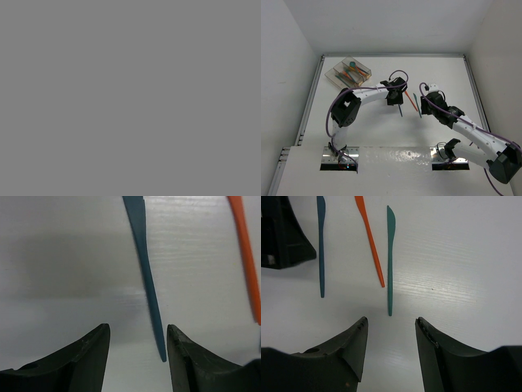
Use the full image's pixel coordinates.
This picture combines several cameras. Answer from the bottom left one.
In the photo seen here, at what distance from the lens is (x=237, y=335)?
0.207m

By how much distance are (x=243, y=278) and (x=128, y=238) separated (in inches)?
4.31

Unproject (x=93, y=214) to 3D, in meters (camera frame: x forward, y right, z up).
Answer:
(0.146, -0.026, 0.055)

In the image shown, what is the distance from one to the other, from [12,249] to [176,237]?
120 mm

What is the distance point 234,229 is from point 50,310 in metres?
0.164

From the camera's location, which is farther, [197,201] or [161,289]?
[161,289]

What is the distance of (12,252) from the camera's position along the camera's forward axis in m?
0.152

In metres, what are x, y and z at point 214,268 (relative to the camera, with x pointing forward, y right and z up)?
(0.171, 0.072, 0.022)

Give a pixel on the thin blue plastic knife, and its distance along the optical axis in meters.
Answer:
(144, 261), 0.162 meters

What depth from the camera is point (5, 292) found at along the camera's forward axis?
0.539 feet

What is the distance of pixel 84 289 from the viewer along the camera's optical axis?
169mm

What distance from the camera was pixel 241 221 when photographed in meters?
0.154

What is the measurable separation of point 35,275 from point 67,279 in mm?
24

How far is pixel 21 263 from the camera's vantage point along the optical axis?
15.6 centimetres

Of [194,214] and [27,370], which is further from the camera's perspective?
[194,214]

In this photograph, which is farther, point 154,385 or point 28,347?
point 154,385

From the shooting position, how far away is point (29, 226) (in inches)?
5.73

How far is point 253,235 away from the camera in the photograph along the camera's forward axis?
0.529ft
